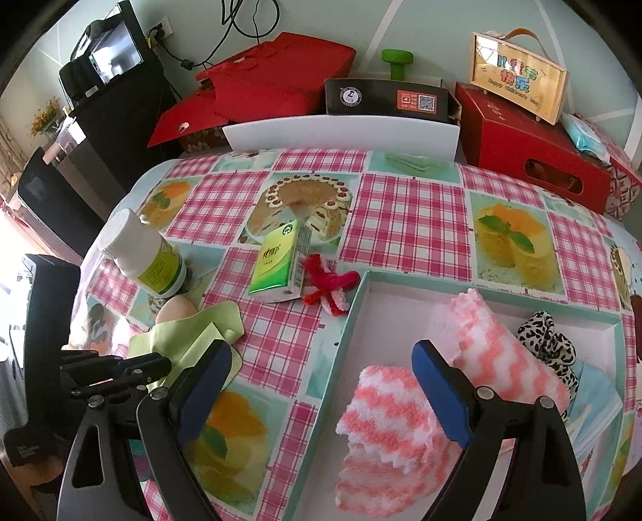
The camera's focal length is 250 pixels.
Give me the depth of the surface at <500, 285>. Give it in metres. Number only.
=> 0.178
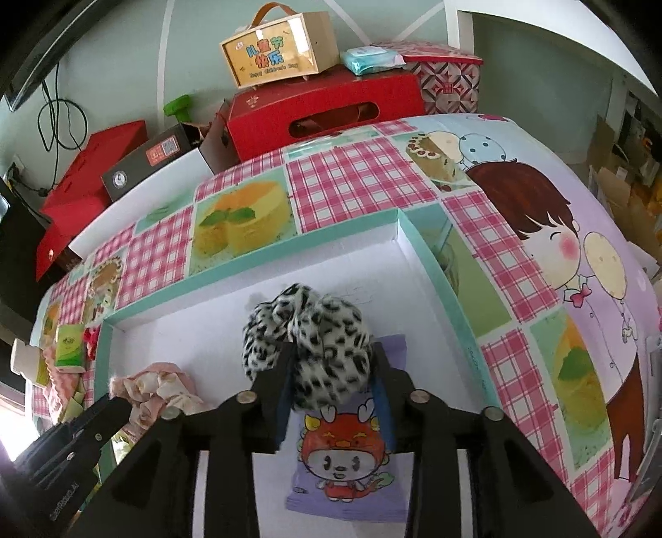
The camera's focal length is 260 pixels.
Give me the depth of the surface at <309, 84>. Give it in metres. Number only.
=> 0.337
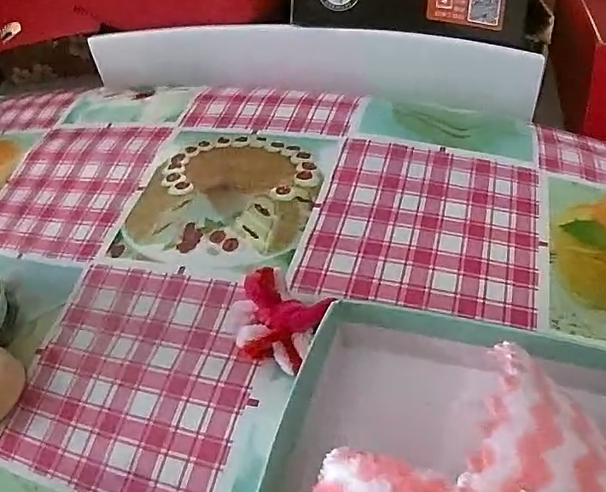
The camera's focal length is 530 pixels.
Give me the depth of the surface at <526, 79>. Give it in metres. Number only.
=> 0.360
